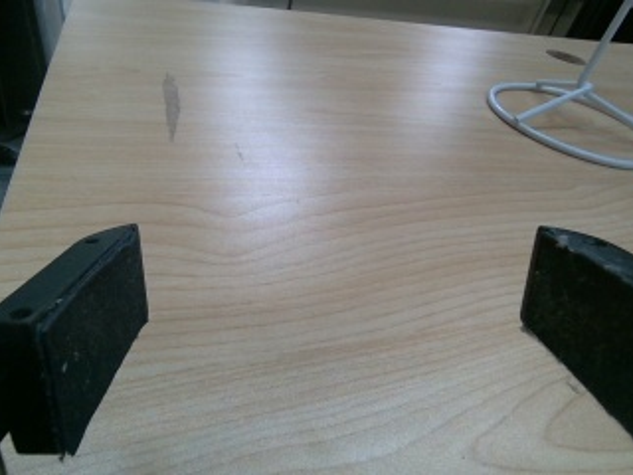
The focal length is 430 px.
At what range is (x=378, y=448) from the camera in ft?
0.416

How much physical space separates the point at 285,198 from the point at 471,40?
1.341 feet

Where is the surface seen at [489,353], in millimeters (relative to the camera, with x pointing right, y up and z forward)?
(64, -43, 162)

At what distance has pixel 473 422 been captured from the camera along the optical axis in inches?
5.51

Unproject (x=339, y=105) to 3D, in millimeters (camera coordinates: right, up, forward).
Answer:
(15, 91, 299)

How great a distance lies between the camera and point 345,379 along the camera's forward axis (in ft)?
0.465

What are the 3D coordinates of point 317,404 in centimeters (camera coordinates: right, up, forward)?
(0.0, -5.2, 13.3)

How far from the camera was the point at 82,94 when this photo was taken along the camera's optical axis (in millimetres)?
241

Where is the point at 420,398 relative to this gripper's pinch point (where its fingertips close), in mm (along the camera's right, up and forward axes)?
(30, -46, 29)

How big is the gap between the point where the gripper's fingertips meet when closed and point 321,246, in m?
0.075

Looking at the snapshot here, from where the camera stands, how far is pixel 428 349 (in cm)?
15.8

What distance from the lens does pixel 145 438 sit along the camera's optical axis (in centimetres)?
11.5

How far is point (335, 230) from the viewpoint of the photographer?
19.7 centimetres

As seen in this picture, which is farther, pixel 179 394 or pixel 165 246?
pixel 165 246

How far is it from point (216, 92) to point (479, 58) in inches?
12.01

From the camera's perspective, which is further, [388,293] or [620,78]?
[620,78]

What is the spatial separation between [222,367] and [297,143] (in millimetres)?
150

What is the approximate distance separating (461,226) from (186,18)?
31.2 centimetres

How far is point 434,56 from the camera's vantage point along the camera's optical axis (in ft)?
1.403

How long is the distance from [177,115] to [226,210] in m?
0.089

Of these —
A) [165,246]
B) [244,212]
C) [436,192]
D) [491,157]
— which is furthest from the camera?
[491,157]

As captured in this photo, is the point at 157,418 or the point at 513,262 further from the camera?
the point at 513,262

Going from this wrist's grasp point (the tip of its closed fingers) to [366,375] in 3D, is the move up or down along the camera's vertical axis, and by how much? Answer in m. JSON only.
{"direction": "down", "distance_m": 0.040}

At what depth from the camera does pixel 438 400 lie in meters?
0.143

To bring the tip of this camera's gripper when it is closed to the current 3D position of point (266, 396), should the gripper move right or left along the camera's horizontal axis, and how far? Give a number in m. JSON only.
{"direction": "left", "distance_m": 0.019}

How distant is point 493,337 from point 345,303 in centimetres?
5.8

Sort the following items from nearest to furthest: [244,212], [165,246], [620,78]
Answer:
[165,246] < [244,212] < [620,78]
